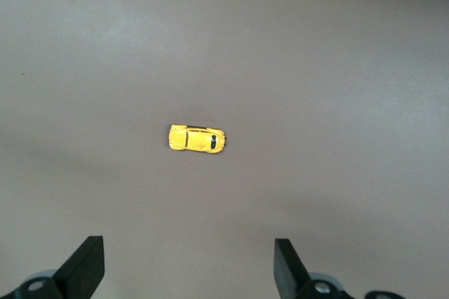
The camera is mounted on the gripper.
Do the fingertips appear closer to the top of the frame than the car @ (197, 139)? No.
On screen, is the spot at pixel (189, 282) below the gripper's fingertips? Yes.
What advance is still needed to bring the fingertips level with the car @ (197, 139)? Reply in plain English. In the gripper's forward direction, the gap from the tips to the car @ (197, 139) measures 14.6 inches.
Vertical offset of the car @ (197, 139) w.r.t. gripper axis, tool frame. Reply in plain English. In the eye-in-hand camera, the up/down gap between the gripper's aim and the car @ (197, 139) is 0.6 inches up.
